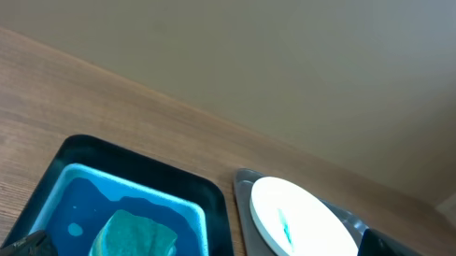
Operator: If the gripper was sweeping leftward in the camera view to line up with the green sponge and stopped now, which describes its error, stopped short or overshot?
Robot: stopped short
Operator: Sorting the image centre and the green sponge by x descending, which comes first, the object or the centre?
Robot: the centre
